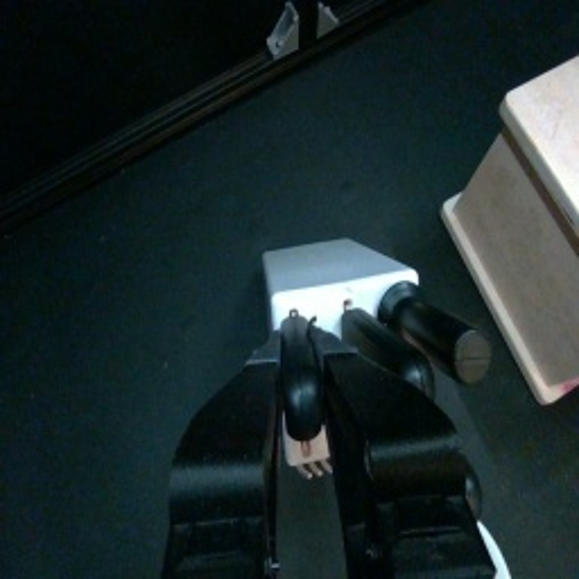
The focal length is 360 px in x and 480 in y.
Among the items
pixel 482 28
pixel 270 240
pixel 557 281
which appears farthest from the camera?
pixel 482 28

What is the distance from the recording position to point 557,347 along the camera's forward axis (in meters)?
0.265

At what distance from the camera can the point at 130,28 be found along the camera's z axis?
0.307 m

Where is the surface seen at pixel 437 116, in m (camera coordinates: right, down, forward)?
(0.155, -0.139, 0.373)

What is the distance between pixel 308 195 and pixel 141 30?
18.7cm

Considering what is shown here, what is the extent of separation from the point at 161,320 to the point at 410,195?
0.251m

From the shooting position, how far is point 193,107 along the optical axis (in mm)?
373

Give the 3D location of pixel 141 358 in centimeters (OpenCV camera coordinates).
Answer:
(-13.0, 4.3, 30.7)

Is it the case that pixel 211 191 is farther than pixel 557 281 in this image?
Yes

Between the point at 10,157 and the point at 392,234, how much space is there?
35.9 centimetres

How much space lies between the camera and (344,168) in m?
0.356

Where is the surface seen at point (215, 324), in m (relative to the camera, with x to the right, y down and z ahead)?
(-0.066, 0.022, 0.314)

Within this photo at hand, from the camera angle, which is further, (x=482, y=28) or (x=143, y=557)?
(x=482, y=28)

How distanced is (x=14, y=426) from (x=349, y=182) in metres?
0.339

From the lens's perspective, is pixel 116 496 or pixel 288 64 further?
pixel 288 64

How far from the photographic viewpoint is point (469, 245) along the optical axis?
32.5 centimetres

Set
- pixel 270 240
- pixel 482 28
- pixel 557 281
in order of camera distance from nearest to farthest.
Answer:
pixel 557 281 < pixel 270 240 < pixel 482 28

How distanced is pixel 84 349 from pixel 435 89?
402mm

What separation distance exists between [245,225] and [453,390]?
0.216 metres

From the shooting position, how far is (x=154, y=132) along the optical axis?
1.203 ft

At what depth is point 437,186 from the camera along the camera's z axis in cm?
34.9

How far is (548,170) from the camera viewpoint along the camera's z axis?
0.223m

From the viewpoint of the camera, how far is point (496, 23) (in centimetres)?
40.8
